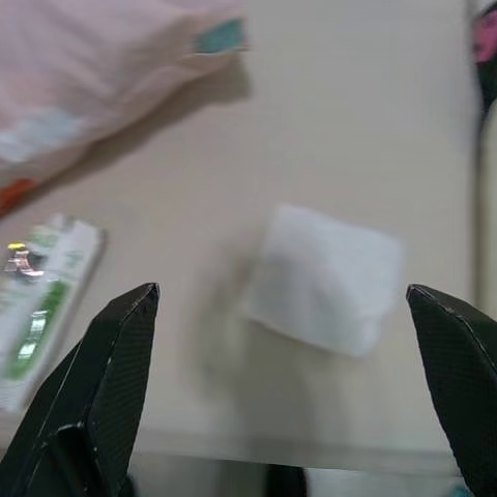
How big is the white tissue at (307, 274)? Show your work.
True span ~ 10.1 cm
Edge pixels: (260, 256), (392, 307)
Span in pixels = sqrt((392 - 260)**2 + (307 - 256)**2) = 142 px
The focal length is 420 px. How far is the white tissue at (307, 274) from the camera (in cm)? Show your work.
Distance = focal length * true span / span in pixels = 420 * 10.1 / 142 = 29.9 cm
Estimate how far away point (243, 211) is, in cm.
33.4
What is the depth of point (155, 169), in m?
0.35
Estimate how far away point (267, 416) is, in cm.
28.8
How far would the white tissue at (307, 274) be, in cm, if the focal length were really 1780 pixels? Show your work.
Distance = focal length * true span / span in pixels = 1780 * 10.1 / 142 = 126.6 cm
